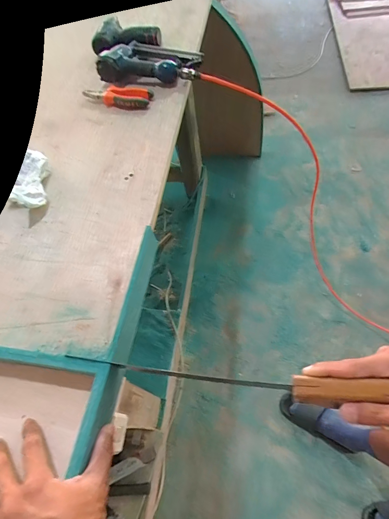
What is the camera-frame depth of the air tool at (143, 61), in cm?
74.6
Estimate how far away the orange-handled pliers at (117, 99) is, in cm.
70.1
